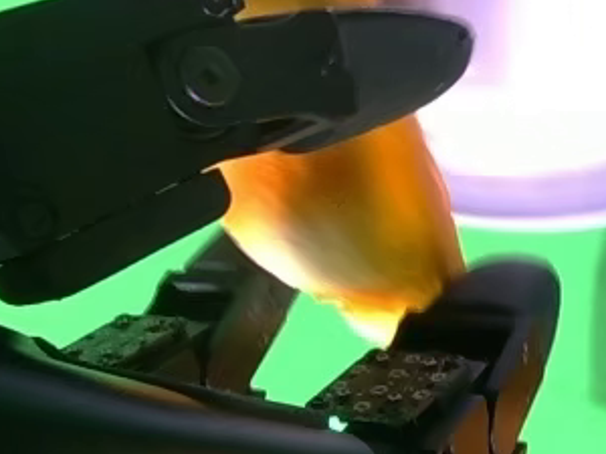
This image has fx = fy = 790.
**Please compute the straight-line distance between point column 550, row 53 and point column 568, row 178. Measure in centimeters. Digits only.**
4.4

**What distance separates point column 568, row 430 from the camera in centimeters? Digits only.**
37.5

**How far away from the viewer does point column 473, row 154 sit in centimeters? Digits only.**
23.3

